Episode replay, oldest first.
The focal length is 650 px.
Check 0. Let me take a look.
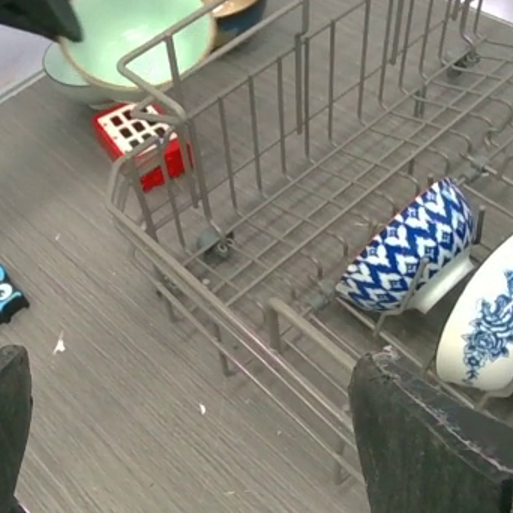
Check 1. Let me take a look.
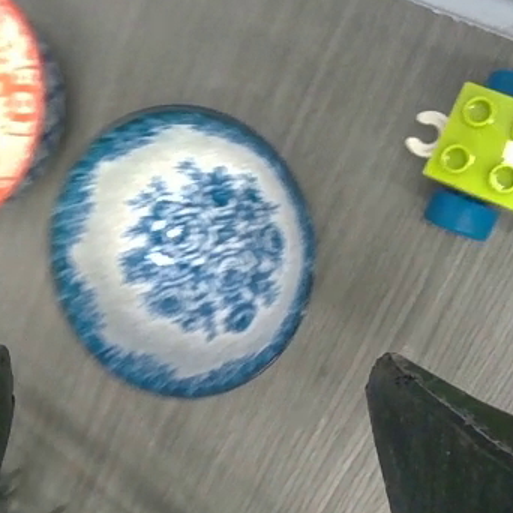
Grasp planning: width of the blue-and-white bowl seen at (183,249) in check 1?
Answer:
11.7 centimeters.
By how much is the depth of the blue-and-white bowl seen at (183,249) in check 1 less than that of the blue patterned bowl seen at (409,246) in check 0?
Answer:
10.8 centimeters.
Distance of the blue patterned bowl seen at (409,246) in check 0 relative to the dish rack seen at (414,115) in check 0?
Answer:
28.6 centimeters.
